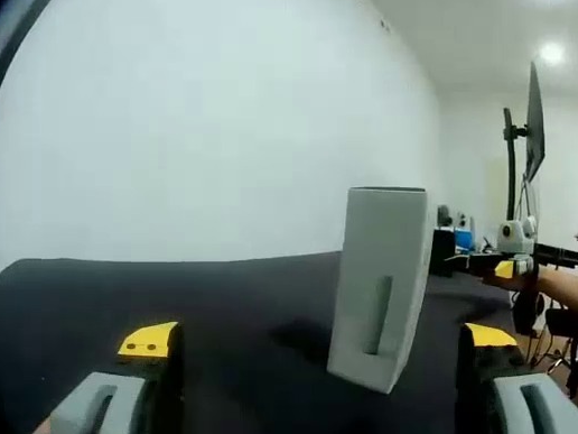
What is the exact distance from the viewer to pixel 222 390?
15.3 centimetres

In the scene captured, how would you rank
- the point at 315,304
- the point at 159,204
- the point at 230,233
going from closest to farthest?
the point at 315,304 → the point at 159,204 → the point at 230,233

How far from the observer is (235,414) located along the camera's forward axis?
127mm

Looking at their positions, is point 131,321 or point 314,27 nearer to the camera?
point 131,321

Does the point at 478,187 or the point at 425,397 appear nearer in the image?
the point at 425,397

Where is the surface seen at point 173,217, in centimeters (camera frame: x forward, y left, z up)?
(55.4, 29.8, 0.1)

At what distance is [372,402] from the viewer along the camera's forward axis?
0.14m

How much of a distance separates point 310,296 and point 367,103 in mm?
1056

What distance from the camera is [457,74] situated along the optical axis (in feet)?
5.42

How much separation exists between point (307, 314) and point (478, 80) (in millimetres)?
2789

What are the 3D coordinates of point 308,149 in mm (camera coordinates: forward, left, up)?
(841, -69, 246)

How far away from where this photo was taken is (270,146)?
0.73 m

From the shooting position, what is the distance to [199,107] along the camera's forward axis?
1.853ft

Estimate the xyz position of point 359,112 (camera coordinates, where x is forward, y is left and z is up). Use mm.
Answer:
(1033, -328, 509)

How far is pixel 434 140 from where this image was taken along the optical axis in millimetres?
1840

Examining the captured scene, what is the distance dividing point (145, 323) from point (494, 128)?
2899 millimetres

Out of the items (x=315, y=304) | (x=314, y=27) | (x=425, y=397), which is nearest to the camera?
(x=425, y=397)

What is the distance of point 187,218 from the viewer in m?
0.58

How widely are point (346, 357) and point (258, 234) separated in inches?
22.39

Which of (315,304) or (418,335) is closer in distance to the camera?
(418,335)

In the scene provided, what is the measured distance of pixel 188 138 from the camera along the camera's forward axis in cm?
55.9

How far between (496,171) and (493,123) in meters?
0.53

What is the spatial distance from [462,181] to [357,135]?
1.75 m
